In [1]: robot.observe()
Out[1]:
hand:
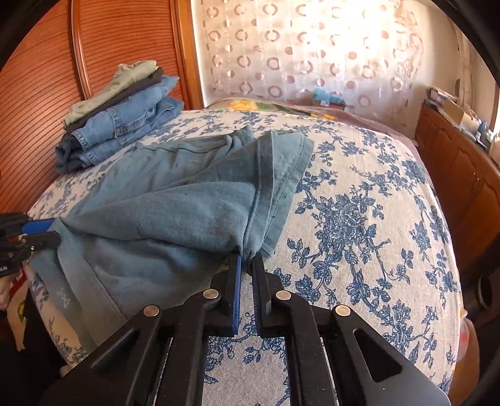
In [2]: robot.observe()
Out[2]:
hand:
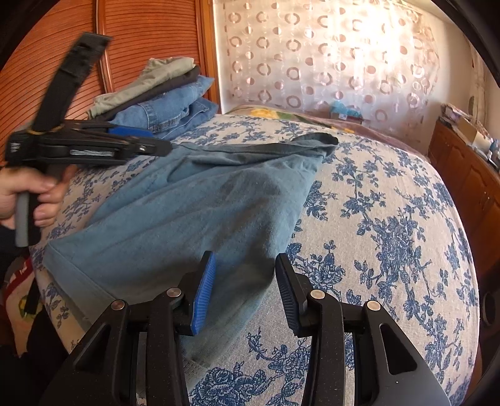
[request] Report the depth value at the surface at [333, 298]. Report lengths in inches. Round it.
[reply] 3 inches
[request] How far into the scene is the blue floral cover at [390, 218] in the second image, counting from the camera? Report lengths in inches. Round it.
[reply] 6 inches
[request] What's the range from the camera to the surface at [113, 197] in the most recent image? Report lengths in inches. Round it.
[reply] 7 inches
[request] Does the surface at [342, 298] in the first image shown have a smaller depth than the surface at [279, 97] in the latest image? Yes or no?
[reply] yes
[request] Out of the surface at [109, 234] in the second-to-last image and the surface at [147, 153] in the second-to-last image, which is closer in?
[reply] the surface at [109, 234] in the second-to-last image
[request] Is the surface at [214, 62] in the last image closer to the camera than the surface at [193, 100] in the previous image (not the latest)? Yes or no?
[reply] no
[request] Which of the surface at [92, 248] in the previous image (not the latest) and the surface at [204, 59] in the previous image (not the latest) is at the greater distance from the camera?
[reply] the surface at [204, 59] in the previous image (not the latest)
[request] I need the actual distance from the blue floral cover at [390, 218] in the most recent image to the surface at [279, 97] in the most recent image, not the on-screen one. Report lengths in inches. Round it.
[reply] 81 inches
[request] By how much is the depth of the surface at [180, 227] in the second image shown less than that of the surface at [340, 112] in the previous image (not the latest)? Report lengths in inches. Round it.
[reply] 35 inches
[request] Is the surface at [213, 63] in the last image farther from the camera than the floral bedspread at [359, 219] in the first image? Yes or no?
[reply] yes
